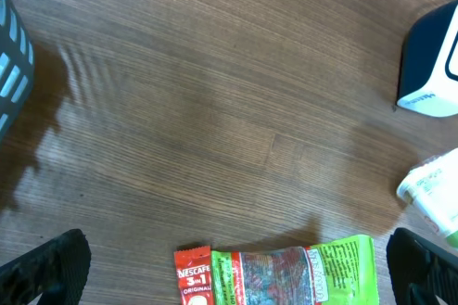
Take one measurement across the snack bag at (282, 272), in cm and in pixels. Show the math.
Real size ~ 16.3 cm
Edges: (212, 276), (374, 269)
Size in the image = sqrt((374 - 212)**2 + (276 - 269)**2) = 162 px
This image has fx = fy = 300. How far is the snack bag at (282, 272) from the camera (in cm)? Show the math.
Depth = focal length * real size / size in the image = 300 * 16.3 / 162 = 30.2 cm
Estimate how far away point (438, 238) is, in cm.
38.6
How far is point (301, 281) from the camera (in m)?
0.28
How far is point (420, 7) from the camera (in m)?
0.42
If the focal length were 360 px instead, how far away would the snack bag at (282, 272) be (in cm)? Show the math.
Depth = focal length * real size / size in the image = 360 * 16.3 / 162 = 36.2 cm
